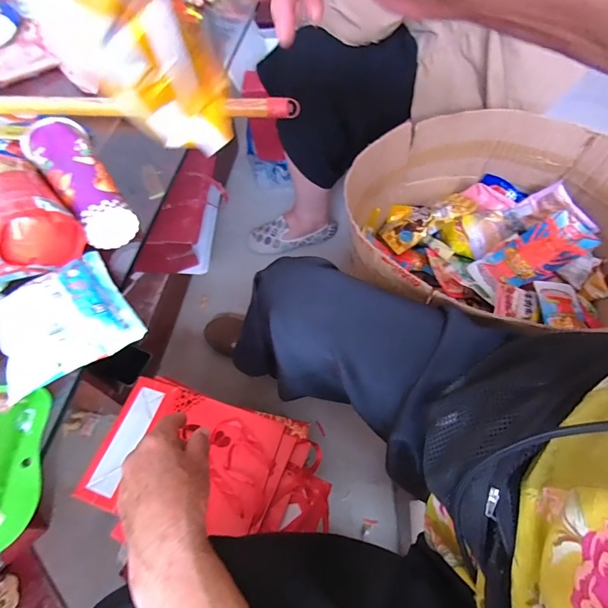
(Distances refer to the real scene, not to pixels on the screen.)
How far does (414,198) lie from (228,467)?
26.20 inches

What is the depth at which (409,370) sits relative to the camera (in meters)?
0.392

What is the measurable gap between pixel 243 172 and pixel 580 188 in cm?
84.6

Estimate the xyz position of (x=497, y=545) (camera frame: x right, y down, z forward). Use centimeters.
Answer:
(14.2, 17.7, 27.2)

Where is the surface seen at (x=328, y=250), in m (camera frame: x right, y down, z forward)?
(0.071, -0.153, 1.071)

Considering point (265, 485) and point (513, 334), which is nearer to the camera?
point (513, 334)

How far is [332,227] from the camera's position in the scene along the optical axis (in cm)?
104.0

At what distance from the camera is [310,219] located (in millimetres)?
984

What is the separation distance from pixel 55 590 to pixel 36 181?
69.5cm

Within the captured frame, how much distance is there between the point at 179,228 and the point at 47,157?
1.154 ft

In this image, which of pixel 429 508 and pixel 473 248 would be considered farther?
pixel 473 248

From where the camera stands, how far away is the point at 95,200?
396 mm

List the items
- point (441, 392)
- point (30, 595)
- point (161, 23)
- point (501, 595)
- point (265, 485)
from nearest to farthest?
1. point (161, 23)
2. point (501, 595)
3. point (441, 392)
4. point (265, 485)
5. point (30, 595)

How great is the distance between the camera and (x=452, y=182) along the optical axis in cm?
80.5

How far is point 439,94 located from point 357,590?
2.484 feet

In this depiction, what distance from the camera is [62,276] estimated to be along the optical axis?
36.5cm

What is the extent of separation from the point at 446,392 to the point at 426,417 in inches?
1.24

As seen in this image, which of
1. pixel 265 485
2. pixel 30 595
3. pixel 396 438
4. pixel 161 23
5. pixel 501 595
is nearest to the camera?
pixel 161 23

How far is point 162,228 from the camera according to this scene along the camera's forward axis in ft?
2.550

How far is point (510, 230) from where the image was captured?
0.802 metres

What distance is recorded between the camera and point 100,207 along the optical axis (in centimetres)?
39.3

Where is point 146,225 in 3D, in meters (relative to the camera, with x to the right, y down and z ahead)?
(-0.339, -0.169, 0.798)

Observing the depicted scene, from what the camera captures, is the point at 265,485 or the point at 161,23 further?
the point at 265,485
